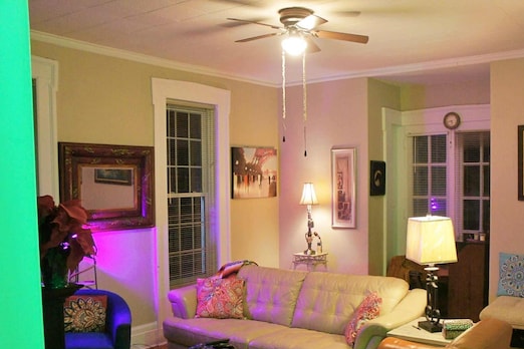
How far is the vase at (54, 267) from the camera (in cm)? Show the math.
Edges: (55, 247), (54, 288)
Physical size ≈ 21.2 cm
Size in pixels = √((55 − 54)² + (288 − 247)²) = 41 px
Focal length ≈ 580 px
Distance = focal length × physical size ÷ size in pixels = 580 × 21.2 ÷ 41 = 299.9 cm
